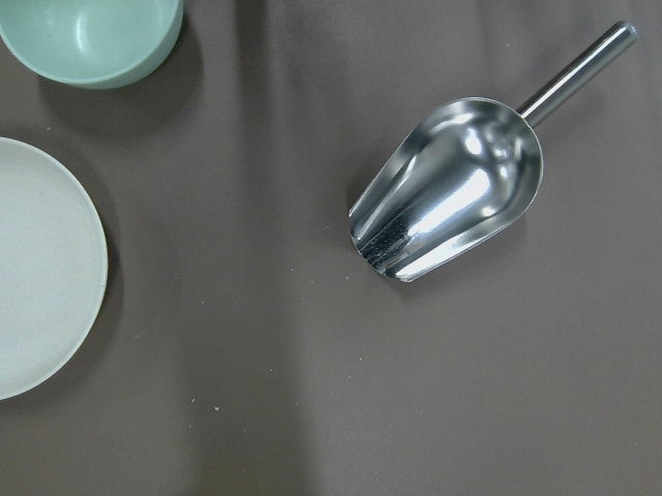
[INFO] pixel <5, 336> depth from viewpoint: 38 centimeters
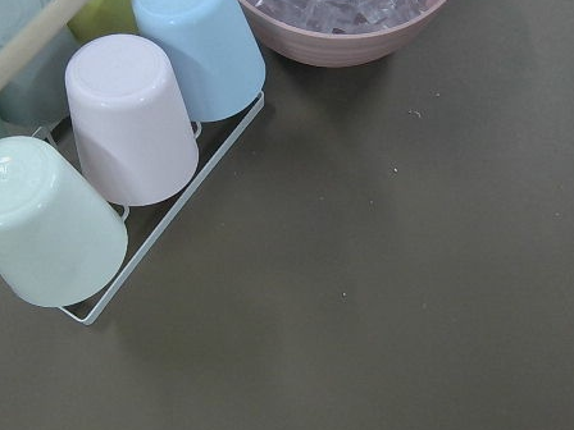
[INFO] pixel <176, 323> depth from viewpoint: 43 centimeters
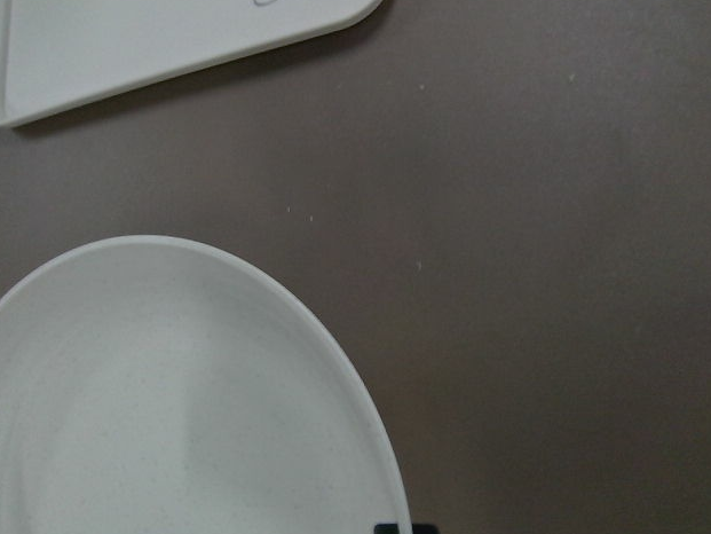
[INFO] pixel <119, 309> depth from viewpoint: 19 centimeters
